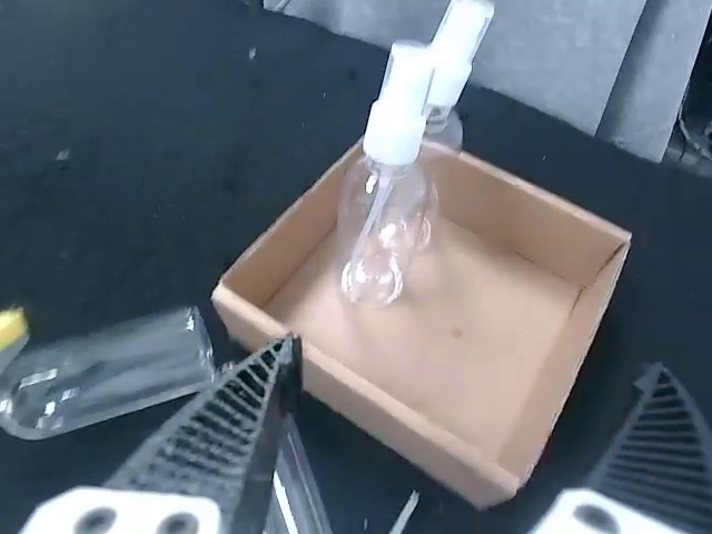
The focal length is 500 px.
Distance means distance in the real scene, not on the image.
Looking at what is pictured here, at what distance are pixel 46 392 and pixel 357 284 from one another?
162mm

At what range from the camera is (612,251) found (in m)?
0.267

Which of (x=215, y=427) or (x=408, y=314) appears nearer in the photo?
(x=215, y=427)

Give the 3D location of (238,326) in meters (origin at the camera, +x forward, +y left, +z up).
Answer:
(0.248, 0.055, -0.033)

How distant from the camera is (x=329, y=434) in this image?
0.831 feet

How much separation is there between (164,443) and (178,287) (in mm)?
216

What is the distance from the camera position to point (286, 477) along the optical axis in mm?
241

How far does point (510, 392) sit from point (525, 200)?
103mm

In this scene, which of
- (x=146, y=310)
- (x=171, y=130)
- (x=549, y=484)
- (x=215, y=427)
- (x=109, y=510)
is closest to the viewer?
(x=109, y=510)

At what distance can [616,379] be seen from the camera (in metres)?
0.266

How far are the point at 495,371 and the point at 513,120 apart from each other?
7.31 inches

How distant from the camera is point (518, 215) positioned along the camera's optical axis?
0.941ft

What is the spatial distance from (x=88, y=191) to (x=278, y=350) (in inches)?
10.47

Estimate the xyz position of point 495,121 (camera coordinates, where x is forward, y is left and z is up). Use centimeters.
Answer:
(35.9, -10.3, 9.8)

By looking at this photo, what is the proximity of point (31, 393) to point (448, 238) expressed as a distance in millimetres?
237

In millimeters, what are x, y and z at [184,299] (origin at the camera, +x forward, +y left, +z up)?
(289, 95, -23)

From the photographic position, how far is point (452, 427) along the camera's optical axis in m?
0.254

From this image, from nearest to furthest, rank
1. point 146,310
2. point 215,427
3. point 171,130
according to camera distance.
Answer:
point 215,427
point 146,310
point 171,130

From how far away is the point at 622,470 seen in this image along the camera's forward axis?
0.081 metres

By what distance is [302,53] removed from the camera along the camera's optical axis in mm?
395

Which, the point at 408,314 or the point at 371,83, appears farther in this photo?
the point at 371,83

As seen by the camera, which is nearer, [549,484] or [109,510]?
[109,510]

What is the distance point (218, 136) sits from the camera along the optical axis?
1.153 ft
